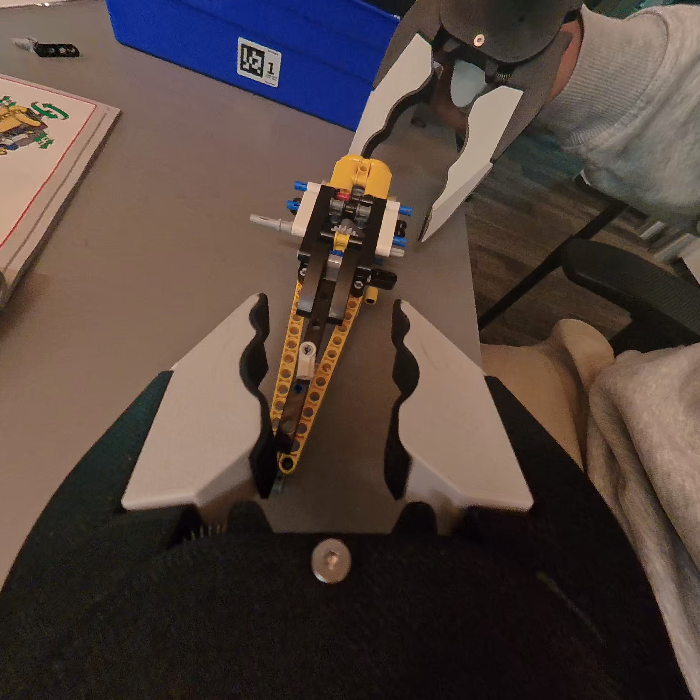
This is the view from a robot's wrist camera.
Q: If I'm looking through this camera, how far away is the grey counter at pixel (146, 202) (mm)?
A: 214 mm.
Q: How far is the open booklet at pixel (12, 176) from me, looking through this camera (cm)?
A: 18.5 cm.
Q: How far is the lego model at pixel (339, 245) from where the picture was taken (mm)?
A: 182 mm.
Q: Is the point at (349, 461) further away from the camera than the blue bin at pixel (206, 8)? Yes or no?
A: No.
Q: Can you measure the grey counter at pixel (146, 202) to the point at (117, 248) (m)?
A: 0.046 m.
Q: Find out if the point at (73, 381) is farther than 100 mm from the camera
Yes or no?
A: Yes.
